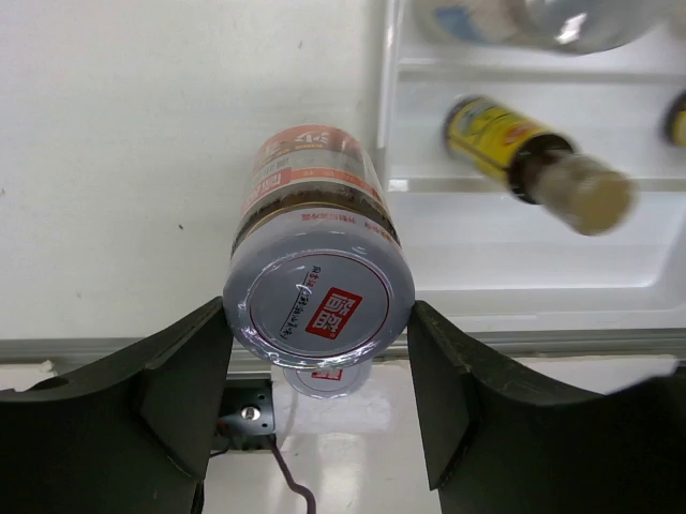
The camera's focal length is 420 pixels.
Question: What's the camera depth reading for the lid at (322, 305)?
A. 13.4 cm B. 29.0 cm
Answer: A

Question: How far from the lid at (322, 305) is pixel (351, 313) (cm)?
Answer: 1.0 cm.

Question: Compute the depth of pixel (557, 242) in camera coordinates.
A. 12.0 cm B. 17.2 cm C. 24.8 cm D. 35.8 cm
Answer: D

